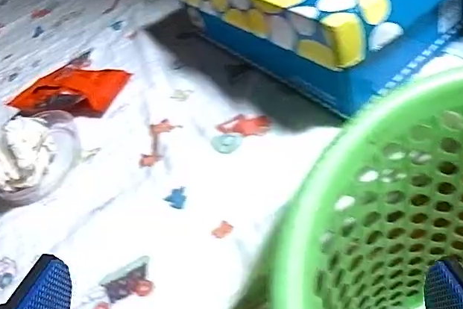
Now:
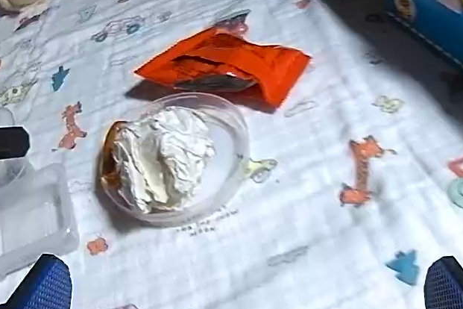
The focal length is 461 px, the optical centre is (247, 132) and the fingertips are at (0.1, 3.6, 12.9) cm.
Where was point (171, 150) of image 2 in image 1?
[13, 140]
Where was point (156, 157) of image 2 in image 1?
[6, 149]
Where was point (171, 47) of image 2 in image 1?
[33, 83]
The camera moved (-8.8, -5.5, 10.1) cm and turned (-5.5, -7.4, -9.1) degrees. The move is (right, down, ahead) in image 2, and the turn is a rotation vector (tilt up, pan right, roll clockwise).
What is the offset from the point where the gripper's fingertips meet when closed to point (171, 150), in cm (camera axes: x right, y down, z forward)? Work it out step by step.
Match in image 1: (13, 140)
Lens distortion: too large to triangulate
Estimated depth ≈ 21.6 cm
Right of the camera = (x − centre x) × depth ÷ focal length = (171 − 247) × 21.6 ÷ 461 = -3.6 cm
Down from the camera = (y − centre y) × depth ÷ focal length = (150 − 132) × 21.6 ÷ 461 = 0.8 cm
Offset = (right, down, depth) − fingertips = (-3.6, 0.8, 21.6) − (0.1, 3.6, 12.9) = (-3.7, -2.8, 8.7) cm
Between the fingers? no
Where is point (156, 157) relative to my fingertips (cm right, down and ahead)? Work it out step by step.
Match in image 1: (6, 149)
Lens distortion: large, but it mostly cancels out here
With the camera's turn undone = (6, 149) rotated by (5.5, 7.4, 9.1) degrees = (80, 73)
Shift in y = 73 − 157 = -84 px
Pixels from centre = 73 − 132 = -59 px
Depth = (focal length × move down − pixels from centre × move ahead) ÷ shift = (461 × (-5.5) − (-59) × 10.1) ÷ (-84) = (-2535.5 − (-595.9)) ÷ (-84) = -1939.6 ÷ (-84) = 23.1 cm
Right of the camera = (x − centre x) × depth ÷ focal length = (156 − 247) × 23.1 ÷ 461 = -4.6 cm
Down from the camera = (y − centre y) × depth ÷ focal length = (157 − 132) × 23.1 ÷ 461 = 1.3 cm
Offset = (right, down, depth) − fingertips = (-4.6, 1.3, 23.1) − (0.1, 3.6, 12.9) = (-4.7, -2.3, 10.2) cm
Between the fingers? no
